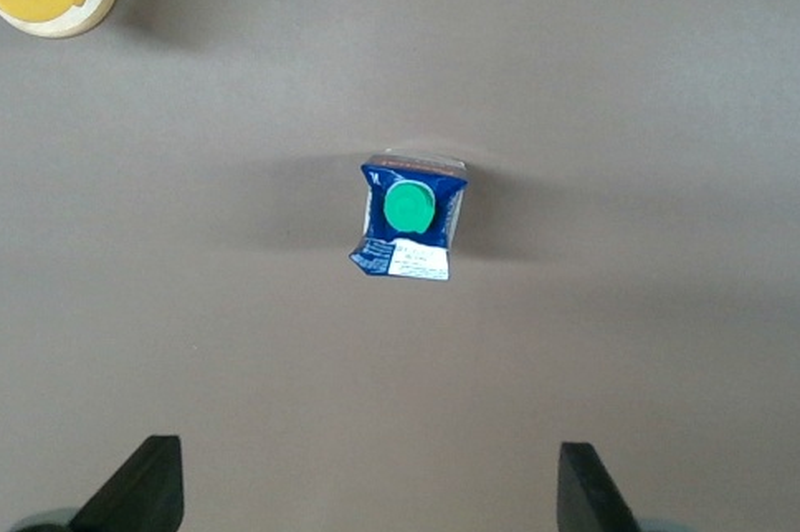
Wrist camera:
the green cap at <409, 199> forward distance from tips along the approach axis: 24.6 cm
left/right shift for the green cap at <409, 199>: 0.8 cm to the right
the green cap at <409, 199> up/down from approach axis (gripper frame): 6.4 cm up
